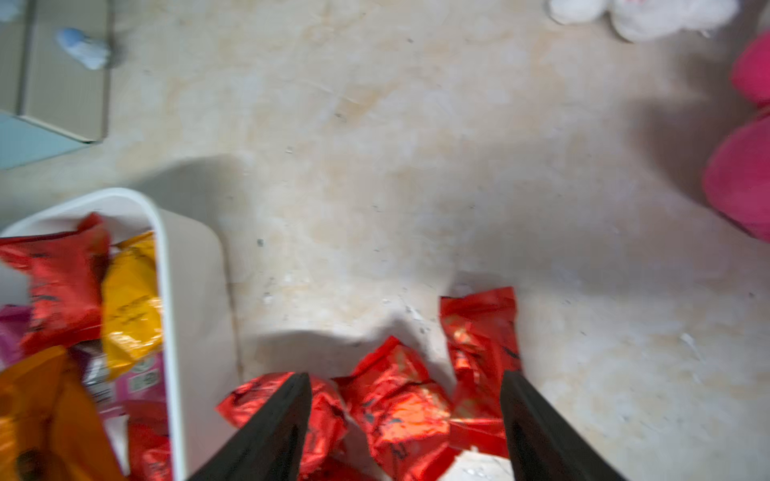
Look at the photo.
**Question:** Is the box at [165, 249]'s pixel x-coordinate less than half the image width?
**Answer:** yes

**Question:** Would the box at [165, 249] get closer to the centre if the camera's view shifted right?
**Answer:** no

